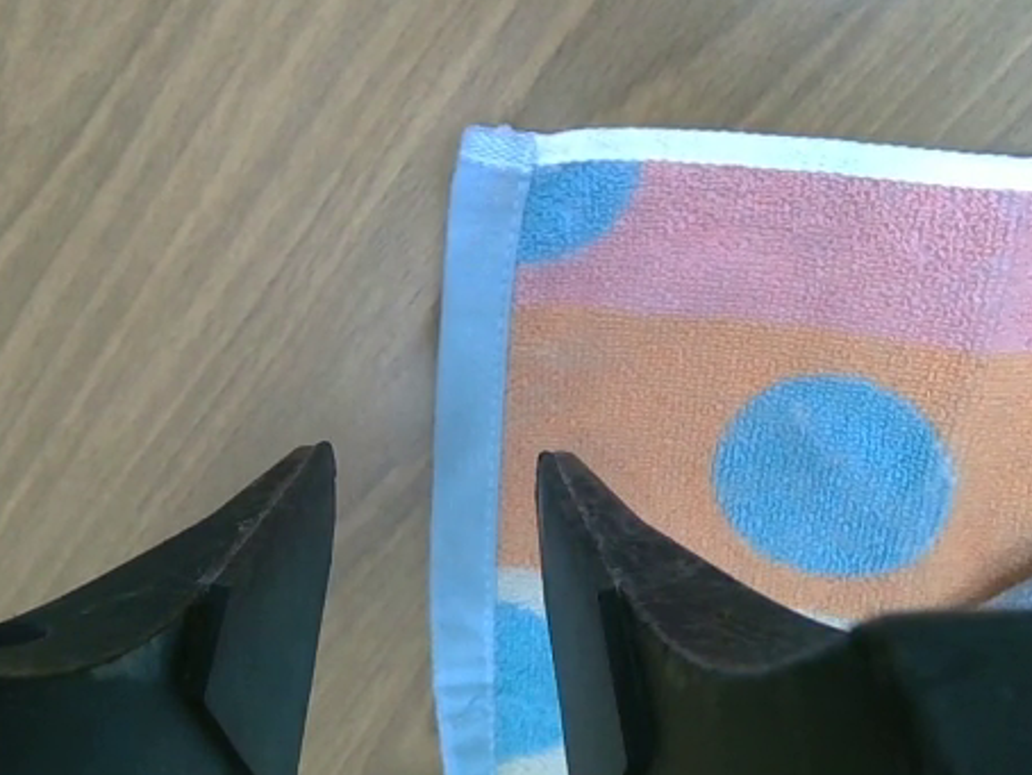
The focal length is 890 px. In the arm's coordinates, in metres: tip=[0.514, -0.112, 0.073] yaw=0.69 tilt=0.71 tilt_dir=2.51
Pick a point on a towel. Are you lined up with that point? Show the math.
Towel: pixel (883, 376)
Spot straight below the gripper: (488, 397)
Error right in the image ~ 0.081 m
Error up in the image ~ 0.007 m
Image right, in the arm's axes = (cos(yaw), sin(yaw)) = (cos(0.69), sin(0.69)) = (0.771, 0.637)
Image up, in the arm's axes = (-sin(yaw), cos(yaw)) = (-0.637, 0.771)
Move = error right * image right + error up * image up = 0.081 * (0.771, 0.637) + 0.007 * (-0.637, 0.771) = (0.058, 0.057) m
Goal = tip + move = (0.514, -0.112) + (0.058, 0.057) = (0.572, -0.055) m
Length of the move = sqrt(0.058**2 + 0.057**2) = 0.081 m
Lined up (within 0.02 m)? 0.081 >= 0.02, so no
